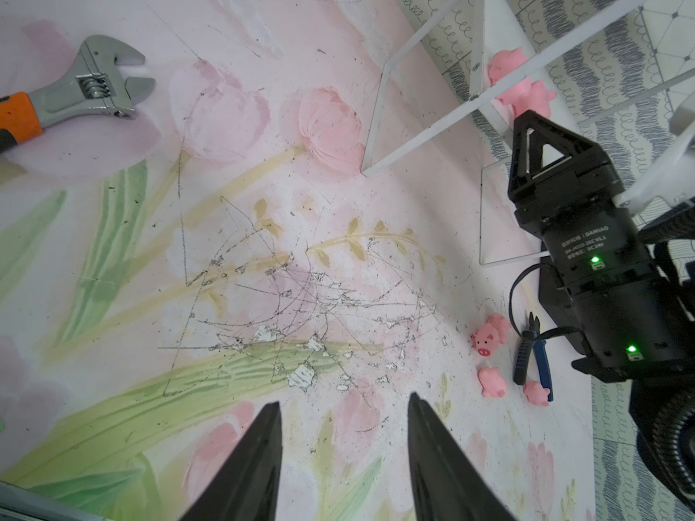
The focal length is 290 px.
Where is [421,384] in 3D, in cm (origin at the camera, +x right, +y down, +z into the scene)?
(9.2, 14.5, 37.1)

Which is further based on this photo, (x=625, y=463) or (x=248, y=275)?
(x=625, y=463)

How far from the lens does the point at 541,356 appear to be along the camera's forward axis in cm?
57.1

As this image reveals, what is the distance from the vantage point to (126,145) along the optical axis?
0.728 ft

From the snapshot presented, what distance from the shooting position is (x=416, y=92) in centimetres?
49.7

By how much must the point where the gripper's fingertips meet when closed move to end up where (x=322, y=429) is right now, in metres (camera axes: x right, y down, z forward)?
(-0.024, 0.100, 0.181)

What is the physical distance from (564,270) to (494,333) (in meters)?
0.25

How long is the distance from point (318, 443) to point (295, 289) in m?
0.14

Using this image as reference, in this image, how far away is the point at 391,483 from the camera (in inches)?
12.38

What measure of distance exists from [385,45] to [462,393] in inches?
20.21

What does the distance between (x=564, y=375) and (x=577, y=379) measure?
80 mm

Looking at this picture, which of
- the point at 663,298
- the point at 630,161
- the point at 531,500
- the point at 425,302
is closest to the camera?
the point at 663,298

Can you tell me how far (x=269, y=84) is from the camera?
31.5 centimetres

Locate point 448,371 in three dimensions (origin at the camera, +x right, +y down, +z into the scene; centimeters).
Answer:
(13.9, 14.4, 40.9)

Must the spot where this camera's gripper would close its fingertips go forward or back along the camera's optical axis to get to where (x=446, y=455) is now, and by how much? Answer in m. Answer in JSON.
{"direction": "back", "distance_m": 0.025}

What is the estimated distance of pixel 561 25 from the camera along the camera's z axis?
47.0 cm

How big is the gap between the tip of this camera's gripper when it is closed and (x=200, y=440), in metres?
0.18

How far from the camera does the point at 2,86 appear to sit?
185mm

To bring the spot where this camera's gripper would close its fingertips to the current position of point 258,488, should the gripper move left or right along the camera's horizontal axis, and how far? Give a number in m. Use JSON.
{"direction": "left", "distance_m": 0.022}

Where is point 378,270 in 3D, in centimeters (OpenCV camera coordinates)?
(3.8, 1.1, 36.3)

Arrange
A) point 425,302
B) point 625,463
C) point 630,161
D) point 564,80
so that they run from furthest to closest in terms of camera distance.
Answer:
point 625,463, point 630,161, point 564,80, point 425,302

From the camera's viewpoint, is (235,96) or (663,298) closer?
(663,298)

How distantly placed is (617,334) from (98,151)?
0.39 m

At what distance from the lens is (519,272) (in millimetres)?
614

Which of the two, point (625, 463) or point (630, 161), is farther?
point (625, 463)

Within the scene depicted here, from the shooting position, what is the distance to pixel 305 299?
292 mm

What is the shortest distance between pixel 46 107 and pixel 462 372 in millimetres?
501
